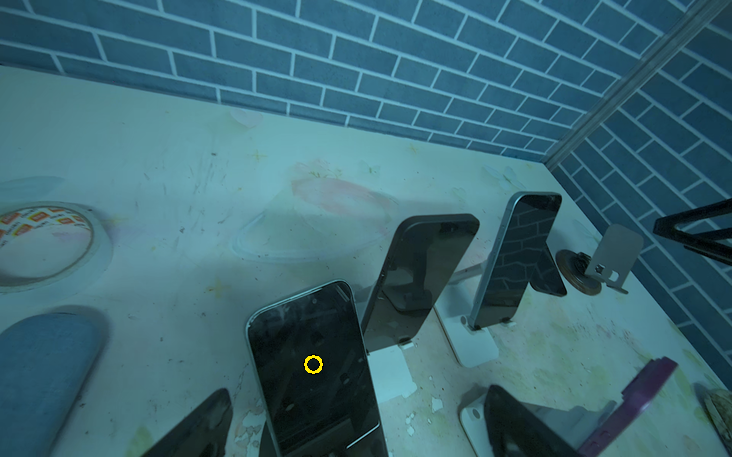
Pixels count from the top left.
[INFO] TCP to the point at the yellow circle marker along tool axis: 5.0cm
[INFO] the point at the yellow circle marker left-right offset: left 2.5cm
